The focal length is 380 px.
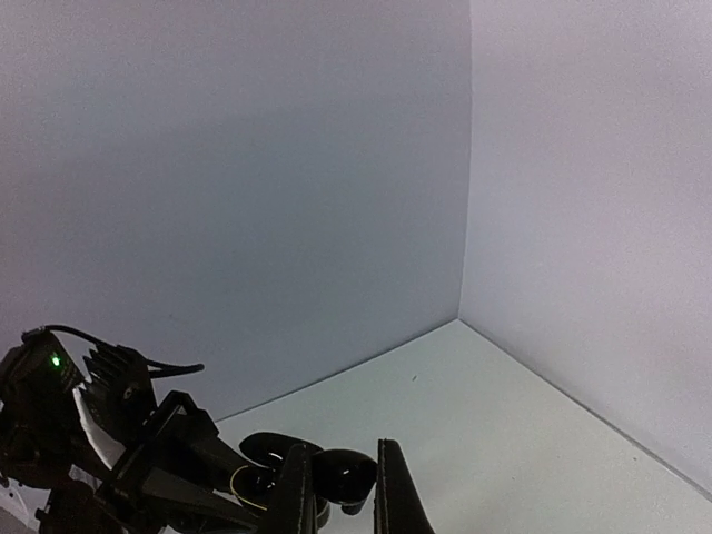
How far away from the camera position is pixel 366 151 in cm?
56.6

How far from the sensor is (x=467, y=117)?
643 millimetres

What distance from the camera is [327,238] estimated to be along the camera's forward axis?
593mm

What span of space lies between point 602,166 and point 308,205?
1.440 ft

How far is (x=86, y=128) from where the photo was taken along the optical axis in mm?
356

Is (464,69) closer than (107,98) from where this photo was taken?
No

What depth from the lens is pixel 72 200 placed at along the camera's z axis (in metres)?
0.377

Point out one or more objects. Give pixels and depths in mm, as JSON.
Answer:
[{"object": "case", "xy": [247, 481], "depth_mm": 185}, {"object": "glossy black earbud", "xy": [347, 477], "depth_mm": 92}]

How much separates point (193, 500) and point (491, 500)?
1.467 ft

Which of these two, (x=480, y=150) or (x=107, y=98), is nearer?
(x=107, y=98)

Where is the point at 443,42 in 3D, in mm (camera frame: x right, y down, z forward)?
(159, -376, 552)

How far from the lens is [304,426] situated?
1.983ft

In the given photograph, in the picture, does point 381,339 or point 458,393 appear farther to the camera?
point 381,339

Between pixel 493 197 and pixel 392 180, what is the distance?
8.07 inches

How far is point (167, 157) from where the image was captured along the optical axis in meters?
0.423

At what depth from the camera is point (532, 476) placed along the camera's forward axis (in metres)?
0.473

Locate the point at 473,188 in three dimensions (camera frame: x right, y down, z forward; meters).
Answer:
(0.242, -0.153, 0.704)

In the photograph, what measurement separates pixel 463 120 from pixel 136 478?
0.690 metres
